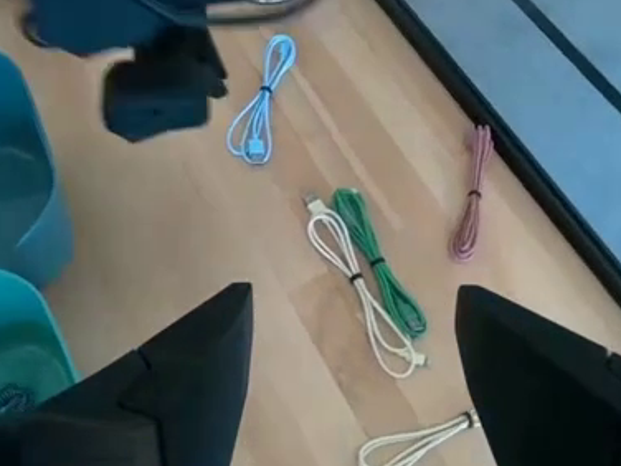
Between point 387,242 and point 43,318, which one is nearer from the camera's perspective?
point 43,318

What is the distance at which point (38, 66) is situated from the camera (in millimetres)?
557

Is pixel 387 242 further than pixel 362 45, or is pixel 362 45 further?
pixel 362 45

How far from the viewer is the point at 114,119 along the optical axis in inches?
12.35

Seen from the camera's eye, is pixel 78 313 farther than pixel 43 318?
Yes

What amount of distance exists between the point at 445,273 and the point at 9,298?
37.1cm

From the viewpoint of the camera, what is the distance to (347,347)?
477 millimetres

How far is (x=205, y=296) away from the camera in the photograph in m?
0.479

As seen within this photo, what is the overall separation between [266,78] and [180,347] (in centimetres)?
54.8

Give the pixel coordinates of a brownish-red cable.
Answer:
[473, 213]

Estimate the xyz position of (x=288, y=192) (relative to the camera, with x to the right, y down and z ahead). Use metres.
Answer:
(-0.022, -0.041, 0.534)

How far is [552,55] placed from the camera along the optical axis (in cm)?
191.4

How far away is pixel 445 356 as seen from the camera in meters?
0.486

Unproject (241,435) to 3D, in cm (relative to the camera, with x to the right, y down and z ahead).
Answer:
(-5.5, 16.2, 43.5)

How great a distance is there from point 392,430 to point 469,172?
0.918 ft

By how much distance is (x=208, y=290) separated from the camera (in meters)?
0.482

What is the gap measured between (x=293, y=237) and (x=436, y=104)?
0.782ft

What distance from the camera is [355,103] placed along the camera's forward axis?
593 millimetres
